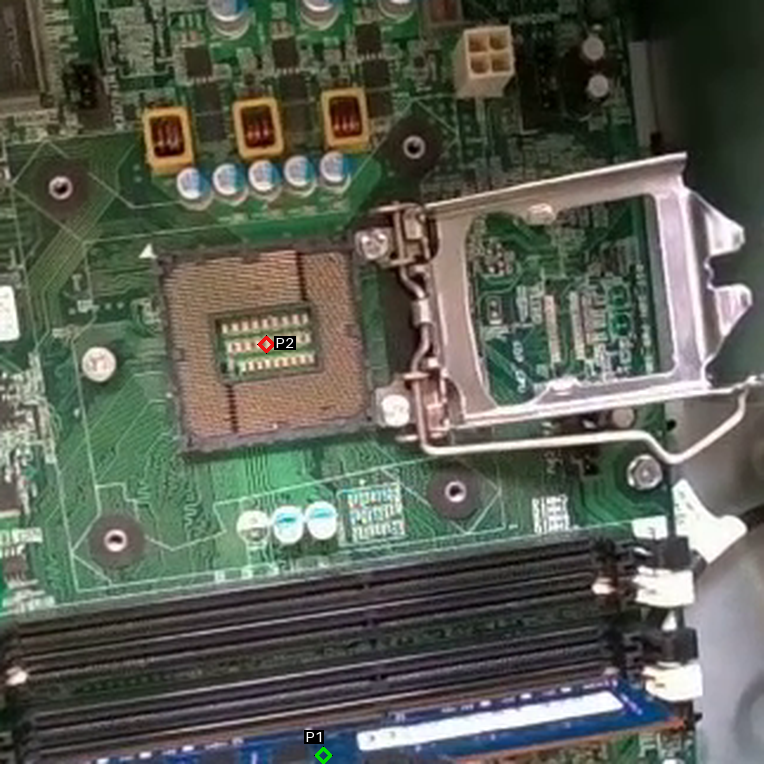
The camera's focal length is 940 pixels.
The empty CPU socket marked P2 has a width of 4.0 centimetres.
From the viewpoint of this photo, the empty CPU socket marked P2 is 20.2 centimetres away.
